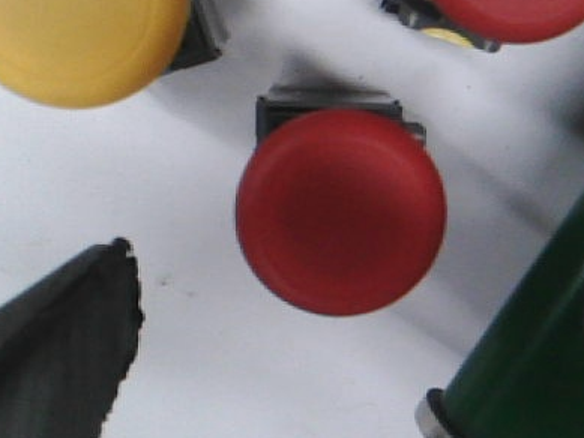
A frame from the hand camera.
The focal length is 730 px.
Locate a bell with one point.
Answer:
Bell not found.
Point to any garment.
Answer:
Not in this picture.
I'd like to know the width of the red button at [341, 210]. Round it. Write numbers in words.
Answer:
Four centimetres.
